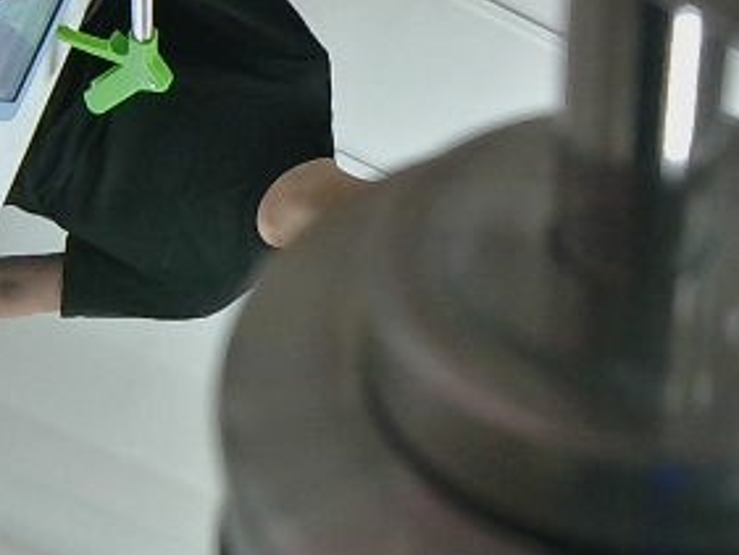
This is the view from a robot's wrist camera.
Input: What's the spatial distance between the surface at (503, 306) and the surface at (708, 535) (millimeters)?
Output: Approximately 31 mm
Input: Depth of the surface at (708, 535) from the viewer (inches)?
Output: Approximately 4.6 in
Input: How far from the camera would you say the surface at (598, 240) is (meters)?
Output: Approximately 0.132 m
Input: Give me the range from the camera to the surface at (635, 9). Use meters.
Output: Approximately 0.118 m
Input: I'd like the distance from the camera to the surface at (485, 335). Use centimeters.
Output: Approximately 12.7 cm
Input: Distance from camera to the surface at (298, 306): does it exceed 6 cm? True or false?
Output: True
